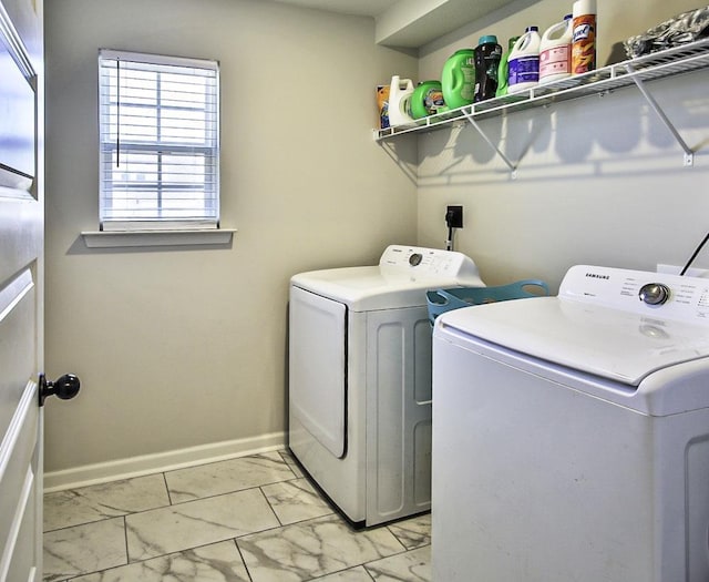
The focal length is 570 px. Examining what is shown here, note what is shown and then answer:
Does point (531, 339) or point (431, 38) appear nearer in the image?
point (531, 339)

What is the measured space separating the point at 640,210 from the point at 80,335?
2234 millimetres

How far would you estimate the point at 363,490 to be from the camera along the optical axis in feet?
7.04

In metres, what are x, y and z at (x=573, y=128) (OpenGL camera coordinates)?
(0.80, 0.59, -2.06)

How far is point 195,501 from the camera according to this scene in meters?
2.36

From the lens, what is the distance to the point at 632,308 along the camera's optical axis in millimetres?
1558

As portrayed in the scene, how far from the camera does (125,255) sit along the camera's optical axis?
2.48 metres

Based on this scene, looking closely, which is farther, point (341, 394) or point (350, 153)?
point (350, 153)

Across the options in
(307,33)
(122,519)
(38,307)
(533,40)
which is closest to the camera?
(38,307)

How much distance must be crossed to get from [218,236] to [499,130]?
1333 millimetres

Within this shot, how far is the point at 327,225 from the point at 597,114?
1.35 meters

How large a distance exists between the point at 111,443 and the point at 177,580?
873 mm

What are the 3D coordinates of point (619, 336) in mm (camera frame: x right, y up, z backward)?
(603, -103, -1285)

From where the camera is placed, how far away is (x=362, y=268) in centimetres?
281

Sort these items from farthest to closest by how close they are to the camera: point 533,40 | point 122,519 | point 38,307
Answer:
point 122,519, point 533,40, point 38,307

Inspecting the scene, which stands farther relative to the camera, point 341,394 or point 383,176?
point 383,176

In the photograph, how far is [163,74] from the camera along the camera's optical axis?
2463mm

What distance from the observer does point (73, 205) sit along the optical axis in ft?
7.74

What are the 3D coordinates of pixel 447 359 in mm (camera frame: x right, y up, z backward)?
(250, -186, -1527)

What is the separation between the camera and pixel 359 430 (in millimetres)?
2125

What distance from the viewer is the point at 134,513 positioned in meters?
2.27

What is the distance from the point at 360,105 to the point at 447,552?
214 cm

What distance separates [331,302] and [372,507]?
2.63ft
